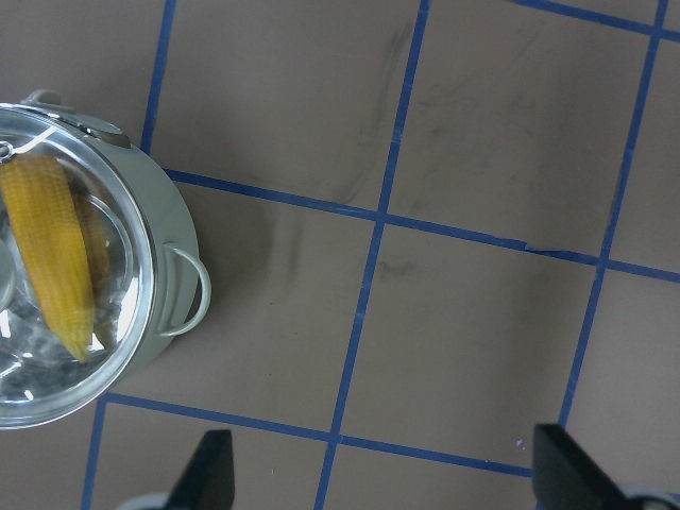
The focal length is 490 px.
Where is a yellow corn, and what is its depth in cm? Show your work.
Position in the image: (34, 185)
Edge pixels: (25, 154), (83, 360)
Apparent size = sqrt((83 - 25)^2 + (360 - 154)^2) = 214 px
Actual size: about 17.5 cm
Depth = focal length * actual size / apparent size = 490 * 17.5 / 214 = 40.1 cm
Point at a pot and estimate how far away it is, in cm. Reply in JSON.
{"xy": [102, 270], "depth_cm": 43.6}
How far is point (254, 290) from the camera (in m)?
0.505
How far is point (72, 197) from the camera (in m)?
0.418
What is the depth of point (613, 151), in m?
0.504
